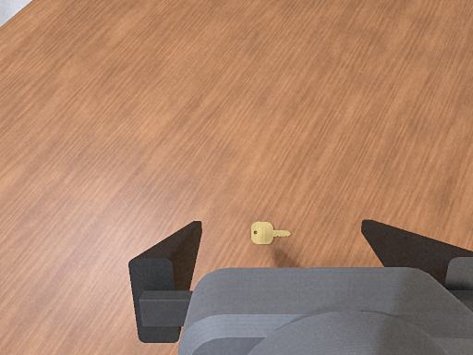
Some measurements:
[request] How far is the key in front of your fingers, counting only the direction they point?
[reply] Approx. 9.8 centimetres
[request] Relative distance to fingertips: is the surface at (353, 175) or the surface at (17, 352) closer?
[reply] The surface at (353, 175)
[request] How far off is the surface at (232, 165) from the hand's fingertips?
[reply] Approx. 15.1 centimetres
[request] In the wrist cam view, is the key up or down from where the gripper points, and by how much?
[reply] Down: 5.4 centimetres
